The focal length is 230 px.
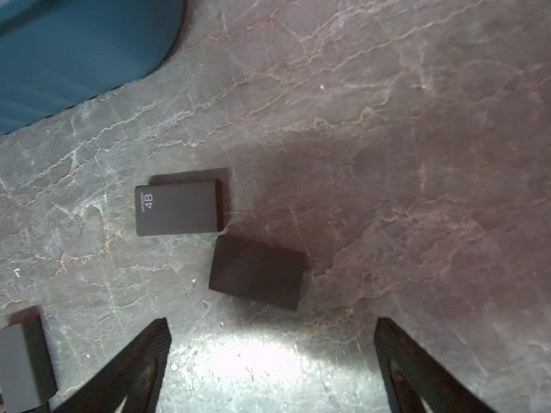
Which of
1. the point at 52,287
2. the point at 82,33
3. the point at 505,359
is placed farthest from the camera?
the point at 52,287

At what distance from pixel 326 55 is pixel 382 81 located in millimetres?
30

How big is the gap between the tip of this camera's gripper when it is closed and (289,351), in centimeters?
3.0

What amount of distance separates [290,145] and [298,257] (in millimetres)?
53

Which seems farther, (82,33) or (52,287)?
(52,287)

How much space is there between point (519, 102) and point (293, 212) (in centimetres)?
11.1

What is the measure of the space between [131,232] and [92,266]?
0.03 metres

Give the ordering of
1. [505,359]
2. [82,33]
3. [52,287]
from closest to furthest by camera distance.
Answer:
[82,33] → [505,359] → [52,287]

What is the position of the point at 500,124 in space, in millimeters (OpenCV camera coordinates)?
(102, -35, 106)

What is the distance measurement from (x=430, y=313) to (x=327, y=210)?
2.54 inches

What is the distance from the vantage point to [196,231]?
116mm

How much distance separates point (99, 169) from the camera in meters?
0.13

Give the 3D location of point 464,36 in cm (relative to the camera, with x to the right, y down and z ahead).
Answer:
(8.8, -7.4, 10.8)

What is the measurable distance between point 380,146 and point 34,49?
0.478 feet

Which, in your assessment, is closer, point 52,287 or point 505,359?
point 505,359

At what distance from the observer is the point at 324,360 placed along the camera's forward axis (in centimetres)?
11.6

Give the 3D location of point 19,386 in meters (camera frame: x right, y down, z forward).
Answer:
(-0.143, 0.094, 0.128)

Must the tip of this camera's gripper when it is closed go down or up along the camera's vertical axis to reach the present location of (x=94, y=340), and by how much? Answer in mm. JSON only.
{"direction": "down", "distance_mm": 23}

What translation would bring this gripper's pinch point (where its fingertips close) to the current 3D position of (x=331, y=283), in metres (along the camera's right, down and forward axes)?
(0.028, -0.014, 0.020)

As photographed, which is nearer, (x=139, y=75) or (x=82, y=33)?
(x=82, y=33)

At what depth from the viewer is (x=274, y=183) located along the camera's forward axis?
12.0 centimetres

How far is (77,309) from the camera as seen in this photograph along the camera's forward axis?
13.4 centimetres

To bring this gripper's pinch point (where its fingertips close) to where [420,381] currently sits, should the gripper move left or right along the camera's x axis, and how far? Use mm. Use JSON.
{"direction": "right", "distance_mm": 43}

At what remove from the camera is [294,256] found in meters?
0.11

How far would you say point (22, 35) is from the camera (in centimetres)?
7.6

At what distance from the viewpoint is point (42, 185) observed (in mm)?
138

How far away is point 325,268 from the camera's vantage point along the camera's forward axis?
0.380ft
